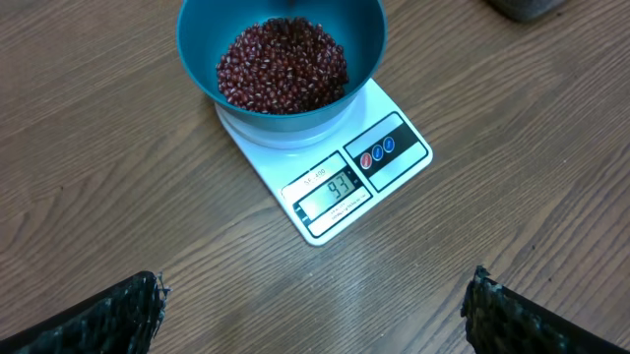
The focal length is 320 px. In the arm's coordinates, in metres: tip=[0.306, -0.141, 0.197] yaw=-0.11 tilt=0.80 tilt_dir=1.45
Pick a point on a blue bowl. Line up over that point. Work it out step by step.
Blue bowl: pixel (215, 20)
Where the gripper would land: (312, 291)
Error right in the image ≈ -0.091 m
Error up in the image ≈ 0.232 m
Image right, in the arm's axes = (cos(yaw), sin(yaw)) = (cos(-0.11), sin(-0.11)) = (0.994, -0.110)
Image up, in the arm's axes = (-sin(yaw), cos(yaw)) = (0.110, 0.994)
Move = error right × image right + error up × image up = -0.091 × (0.994, -0.110) + 0.232 × (0.110, 0.994) = (-0.065, 0.241) m
New position = tip + move = (0.306, -0.141) + (-0.065, 0.241) = (0.241, 0.100) m
Distance to move = √((-0.065)² + 0.241²) = 0.250 m
Lined up to begin with (within 0.02 m)? 0.250 ≥ 0.02, so no
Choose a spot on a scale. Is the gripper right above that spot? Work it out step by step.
Scale: pixel (331, 167)
Where the gripper would land: (312, 291)
Error right in the image ≈ 0.016 m
Error up in the image ≈ 0.111 m
Image right, in the arm's axes = (cos(yaw), sin(yaw)) = (cos(-0.11), sin(-0.11)) = (0.994, -0.110)
Image up, in the arm's axes = (-sin(yaw), cos(yaw)) = (0.110, 0.994)
Move = error right × image right + error up × image up = 0.016 × (0.994, -0.110) + 0.111 × (0.110, 0.994) = (0.028, 0.109) m
New position = tip + move = (0.306, -0.141) + (0.028, 0.109) = (0.334, -0.032) m
Distance to move = √(0.028² + 0.109²) = 0.113 m
Lined up (within 0.02 m)? 0.113 ≥ 0.02, so no
